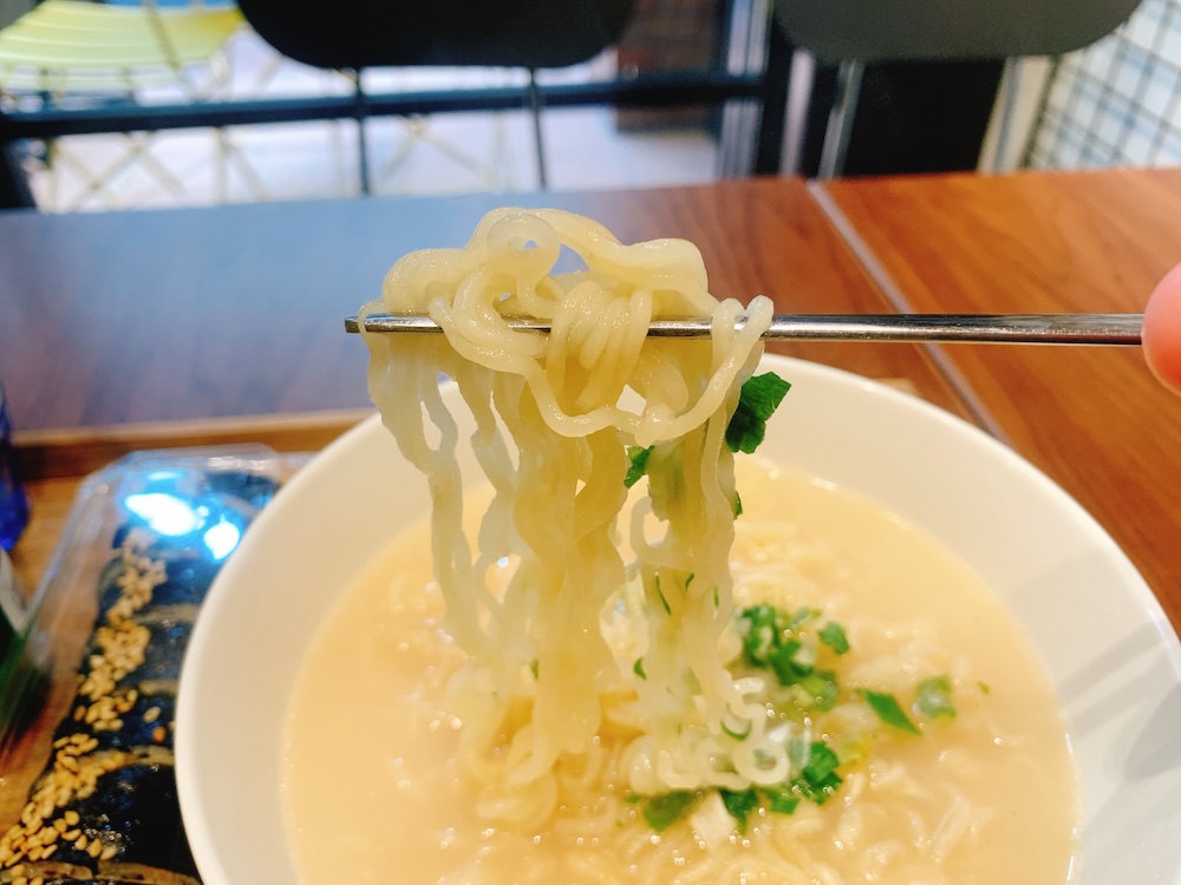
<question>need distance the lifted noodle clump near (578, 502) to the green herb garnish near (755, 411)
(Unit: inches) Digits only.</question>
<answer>1.5</answer>
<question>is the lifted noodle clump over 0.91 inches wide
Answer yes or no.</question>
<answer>Yes.</answer>
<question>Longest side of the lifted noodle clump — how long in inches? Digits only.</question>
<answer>4.4</answer>
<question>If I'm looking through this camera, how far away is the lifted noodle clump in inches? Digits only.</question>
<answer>9.4</answer>
